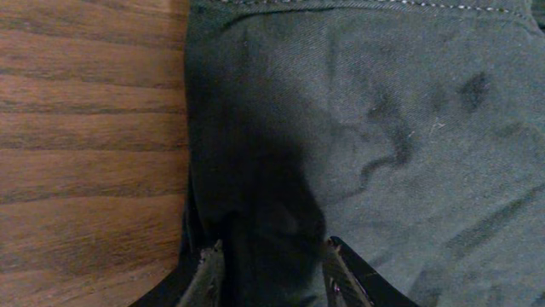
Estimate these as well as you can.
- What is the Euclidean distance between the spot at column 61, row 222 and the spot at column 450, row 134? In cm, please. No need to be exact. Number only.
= 17
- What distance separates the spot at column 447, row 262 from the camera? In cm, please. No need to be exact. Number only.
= 14
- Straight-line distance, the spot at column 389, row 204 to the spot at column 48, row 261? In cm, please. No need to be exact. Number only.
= 12
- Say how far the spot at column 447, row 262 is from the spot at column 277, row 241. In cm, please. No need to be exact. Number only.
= 10
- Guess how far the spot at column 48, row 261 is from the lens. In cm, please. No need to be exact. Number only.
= 8
